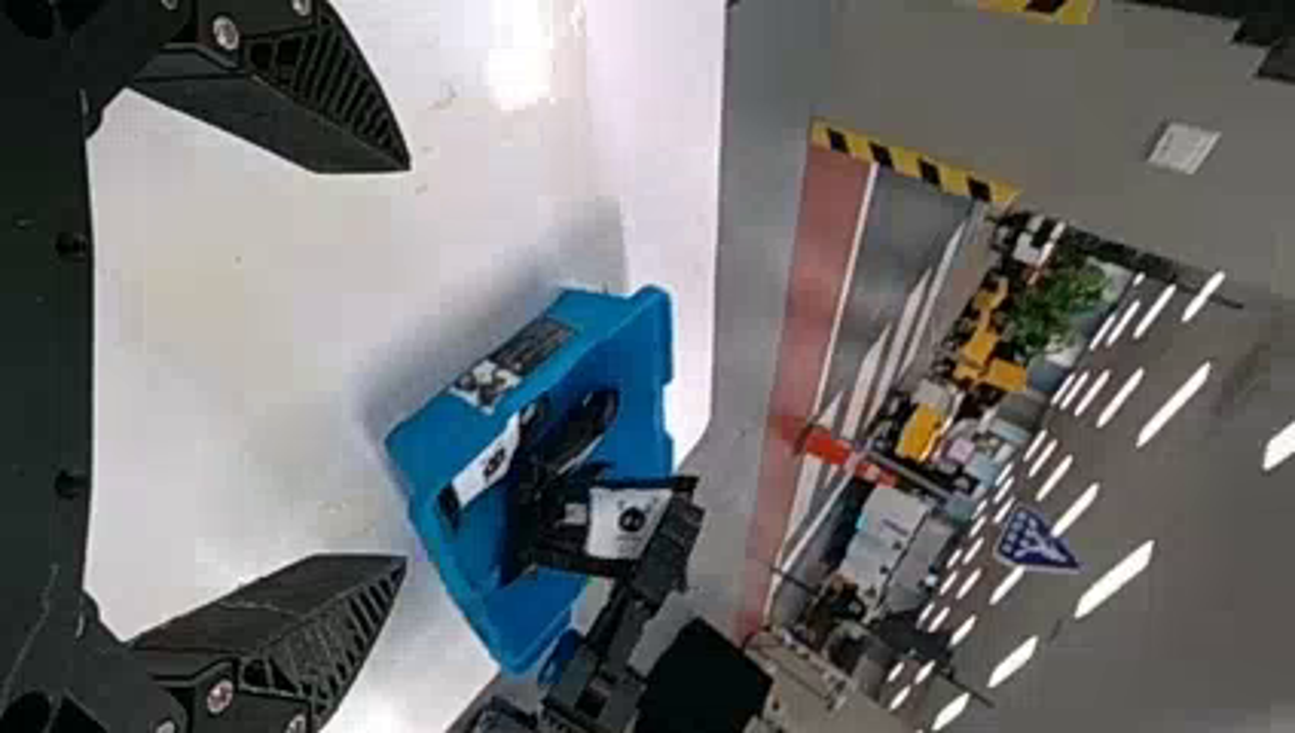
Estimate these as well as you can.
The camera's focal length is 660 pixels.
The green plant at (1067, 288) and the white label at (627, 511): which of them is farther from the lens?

green plant

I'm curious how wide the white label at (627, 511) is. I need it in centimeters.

5.1

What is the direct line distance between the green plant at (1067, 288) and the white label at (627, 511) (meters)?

10.448

